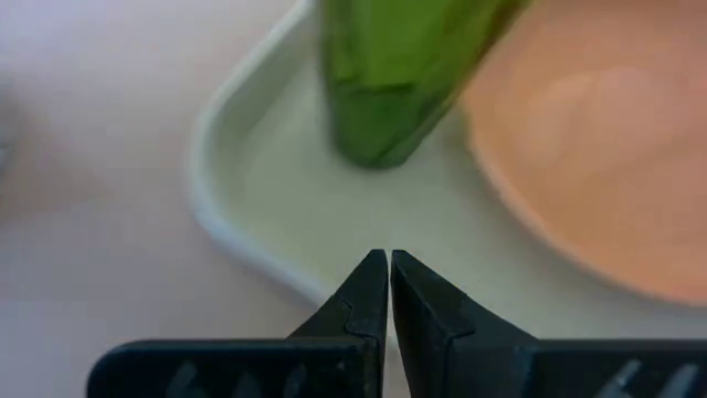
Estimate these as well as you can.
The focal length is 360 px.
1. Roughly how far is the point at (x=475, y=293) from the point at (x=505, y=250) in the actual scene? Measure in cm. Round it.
Approx. 4 centimetres.
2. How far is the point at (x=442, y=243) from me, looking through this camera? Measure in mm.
Approx. 232 millimetres.
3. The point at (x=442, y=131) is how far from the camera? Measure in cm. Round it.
Approx. 26 centimetres.
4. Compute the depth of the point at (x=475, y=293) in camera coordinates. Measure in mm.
Approx. 223 millimetres.
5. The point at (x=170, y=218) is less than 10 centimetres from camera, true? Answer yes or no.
No.
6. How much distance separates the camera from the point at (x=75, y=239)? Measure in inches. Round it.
Approx. 8 inches.
